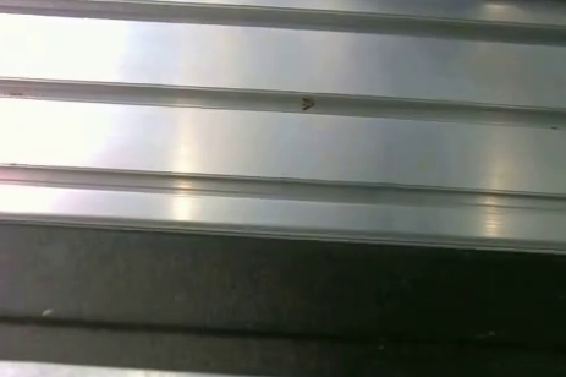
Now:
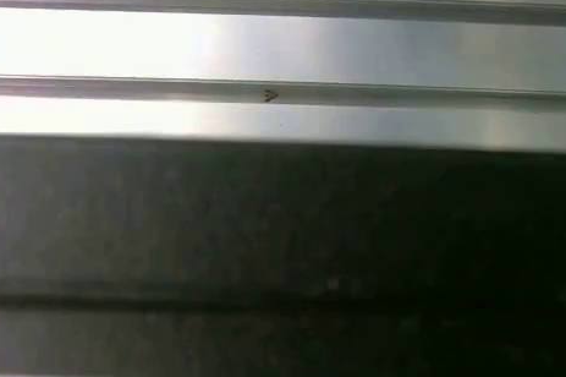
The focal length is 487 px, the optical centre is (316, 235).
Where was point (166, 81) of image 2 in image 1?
[209, 90]
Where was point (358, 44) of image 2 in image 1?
[389, 60]
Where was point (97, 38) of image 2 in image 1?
[146, 47]
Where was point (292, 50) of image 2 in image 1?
[327, 64]
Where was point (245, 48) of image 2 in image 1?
[283, 60]
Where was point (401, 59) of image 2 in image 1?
[429, 75]
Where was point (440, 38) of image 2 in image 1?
[466, 56]
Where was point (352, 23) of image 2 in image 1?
[384, 40]
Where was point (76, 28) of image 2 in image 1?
[127, 37]
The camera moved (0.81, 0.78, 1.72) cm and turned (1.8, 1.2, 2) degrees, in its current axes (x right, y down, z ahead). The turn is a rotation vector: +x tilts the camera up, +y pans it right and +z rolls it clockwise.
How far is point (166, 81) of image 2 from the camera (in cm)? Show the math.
Same point in image 1: (209, 90)
Lens distortion: small
Without the rotation = (209, 90) rotated by (-1.8, -1.2, -2) degrees = (195, 110)
Parallax in x = 195 − 166 = 29 px
Pixels from centre = 195 − 316 = -121 px
Depth = (focal length × move right − pixels from centre × move ahead) / parallax = (487 × 0.81 − (-121) × 1.72) / 29 = (394.47 − (-208.12)) / 29 = 602.59 / 29 = 20.8 cm
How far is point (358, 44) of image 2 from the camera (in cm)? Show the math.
Same point in image 1: (389, 60)
Lens distortion: small
Without the rotation = (389, 60) rotated by (-1.8, -1.2, -2) degrees = (372, 75)
Parallax in y = 75 − 44 = 31 px
Pixels from centre = 75 − 235 = -160 px
Depth = (focal length × move down − pixels from centre × move ahead) / parallax = (487 × 0.78 − (-160) × 1.72) / 31 = (379.86 − (-275.2)) / 31 = 655.06 / 31 = 21.1 cm
